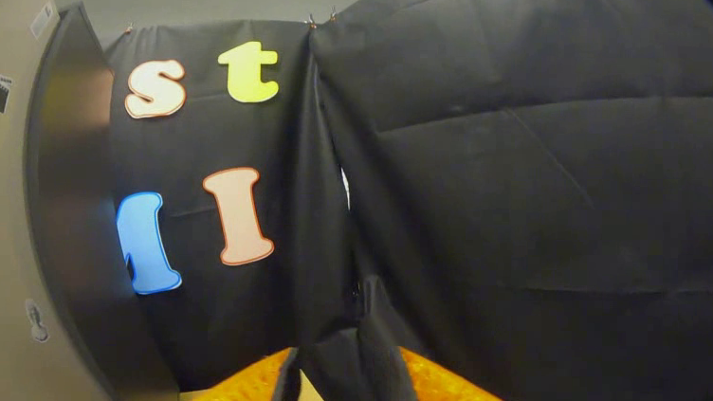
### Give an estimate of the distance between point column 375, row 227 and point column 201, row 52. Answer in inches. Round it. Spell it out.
Thirty-four inches.

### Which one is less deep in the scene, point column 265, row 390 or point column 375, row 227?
Point column 265, row 390.

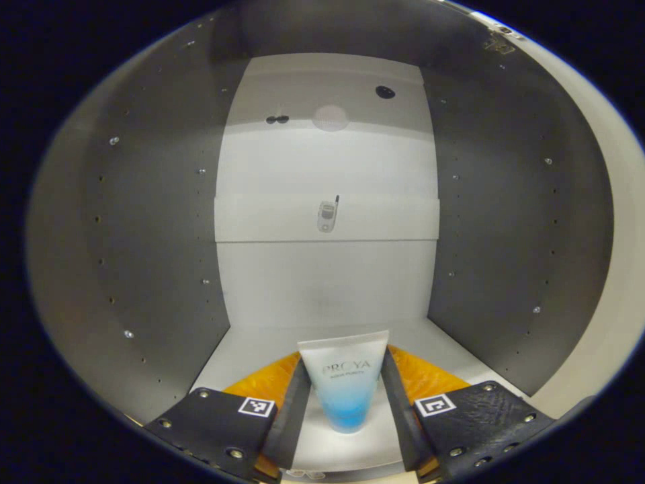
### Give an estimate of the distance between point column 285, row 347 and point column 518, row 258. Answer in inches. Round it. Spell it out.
Thirteen inches.

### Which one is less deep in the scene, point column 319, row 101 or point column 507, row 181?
Point column 507, row 181.

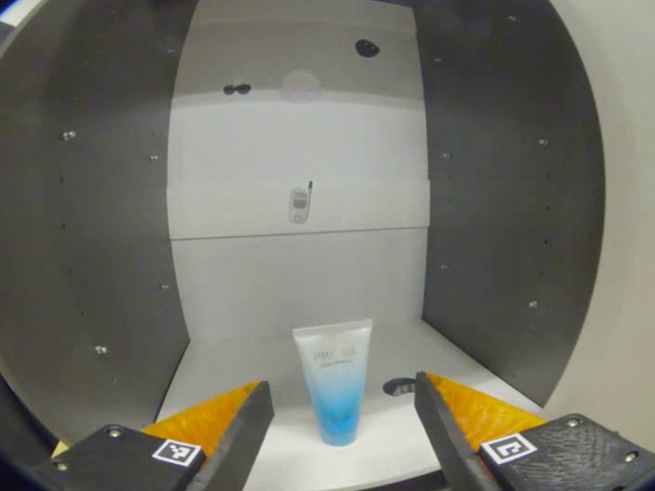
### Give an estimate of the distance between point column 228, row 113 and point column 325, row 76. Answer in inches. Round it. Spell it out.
Six inches.

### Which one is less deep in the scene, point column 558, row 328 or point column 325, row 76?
Point column 558, row 328.

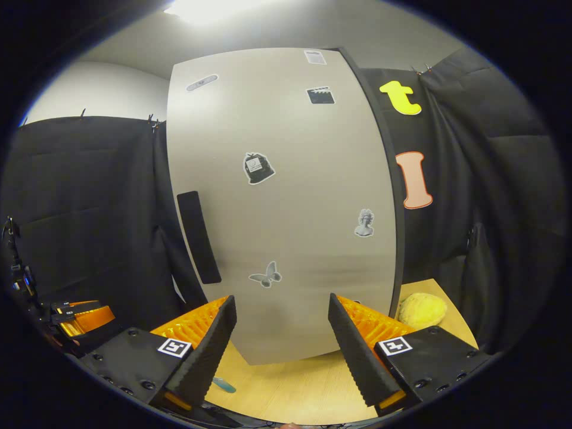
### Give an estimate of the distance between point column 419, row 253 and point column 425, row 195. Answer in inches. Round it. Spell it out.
Fourteen inches.

